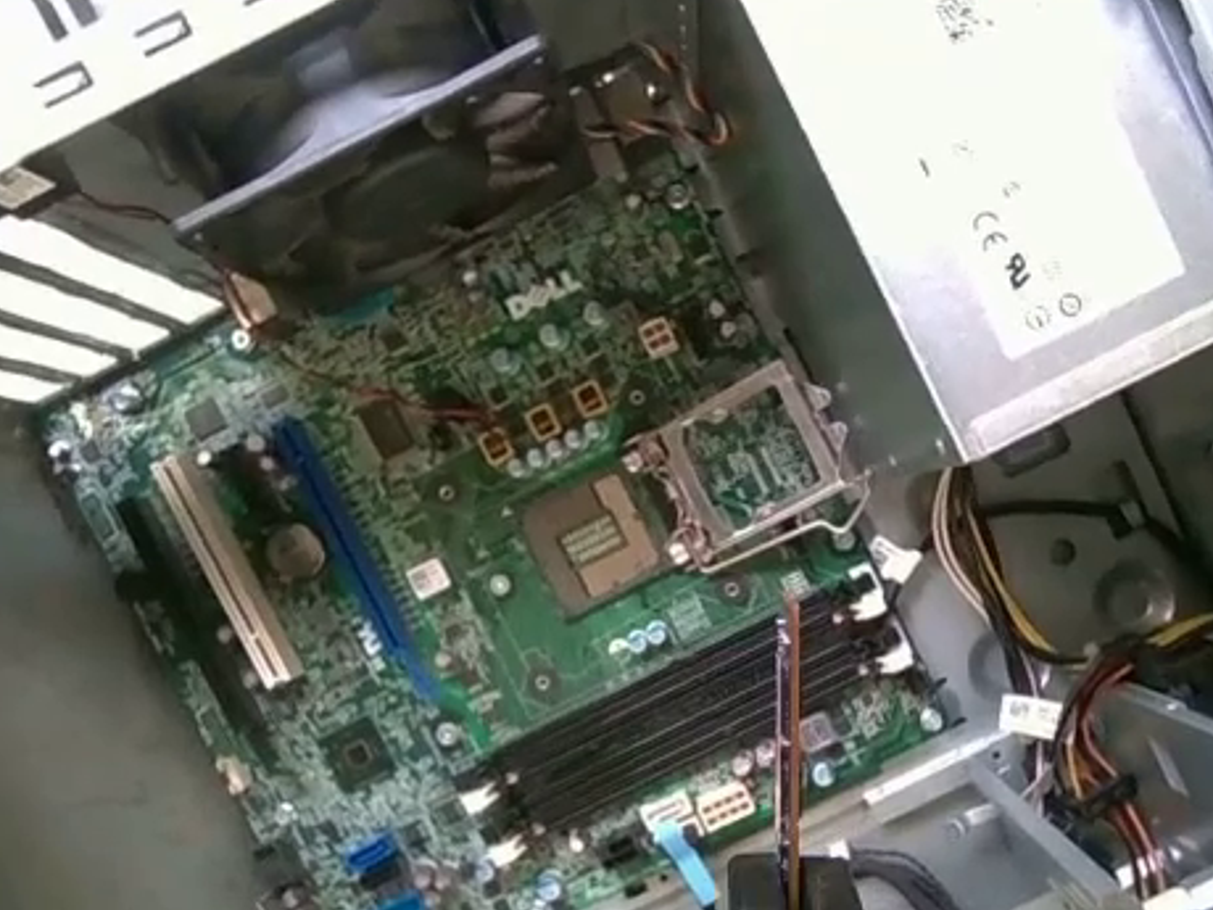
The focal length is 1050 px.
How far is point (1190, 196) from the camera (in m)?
0.22
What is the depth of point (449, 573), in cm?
36.7
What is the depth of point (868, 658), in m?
0.36
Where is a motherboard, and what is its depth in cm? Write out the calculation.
Position in the image: (460, 547)
Edges: (195, 720), (831, 418)
Size in the image = sqrt((831 - 195)^2 + (720 - 418)^2) = 704 px
True size ≈ 24.8 cm
Depth = focal length * true size / size in the image = 1050 * 24.8 / 704 = 37.0 cm
